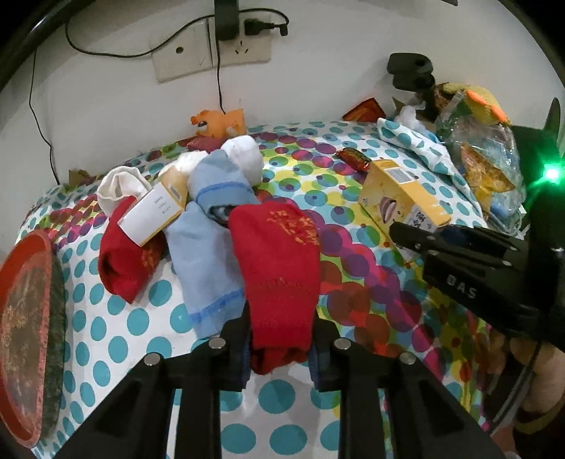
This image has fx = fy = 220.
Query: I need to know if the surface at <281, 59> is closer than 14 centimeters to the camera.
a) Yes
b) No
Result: b
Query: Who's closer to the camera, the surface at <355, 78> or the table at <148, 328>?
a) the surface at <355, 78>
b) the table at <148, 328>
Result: b
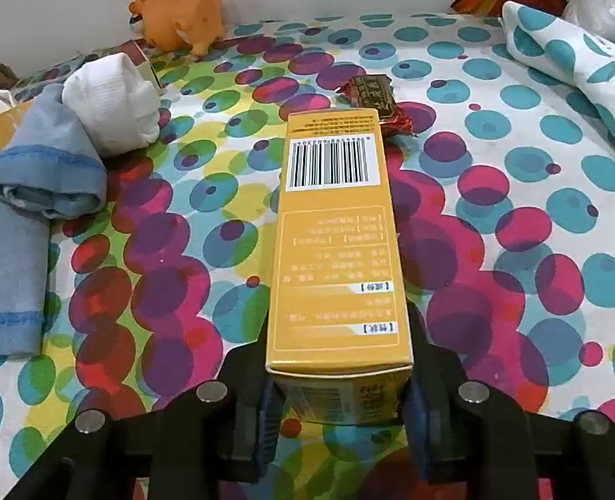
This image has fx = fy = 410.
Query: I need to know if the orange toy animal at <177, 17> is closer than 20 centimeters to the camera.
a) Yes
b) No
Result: b
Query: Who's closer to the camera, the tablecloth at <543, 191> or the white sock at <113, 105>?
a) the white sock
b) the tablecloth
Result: b
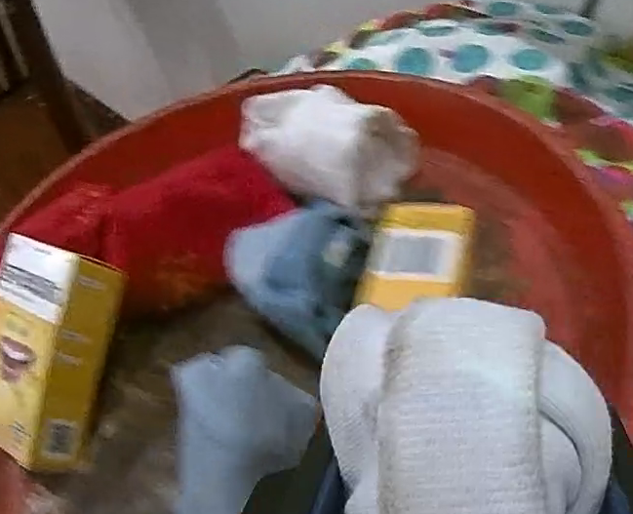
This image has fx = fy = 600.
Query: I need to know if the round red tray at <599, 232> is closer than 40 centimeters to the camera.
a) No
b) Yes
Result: b
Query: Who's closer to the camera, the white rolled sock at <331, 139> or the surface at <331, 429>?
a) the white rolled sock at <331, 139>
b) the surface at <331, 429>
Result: b
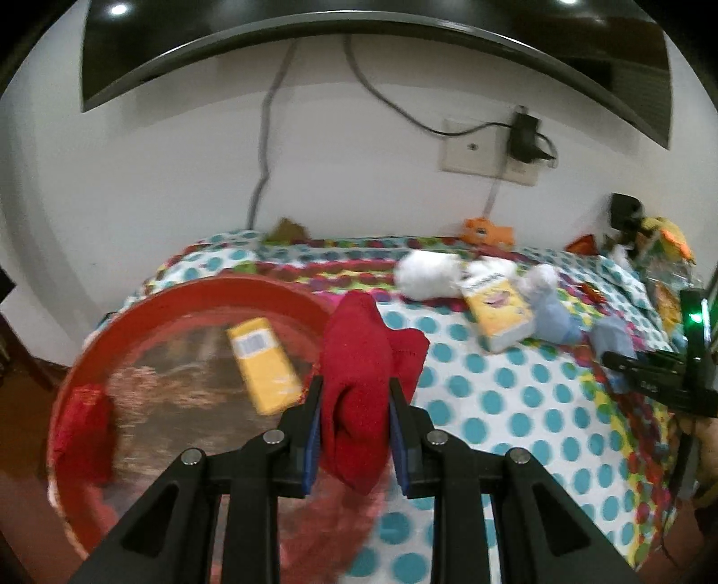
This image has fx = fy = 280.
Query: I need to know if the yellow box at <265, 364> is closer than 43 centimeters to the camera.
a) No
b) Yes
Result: b
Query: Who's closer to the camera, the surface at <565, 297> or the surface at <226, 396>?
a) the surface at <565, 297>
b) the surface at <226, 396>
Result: b
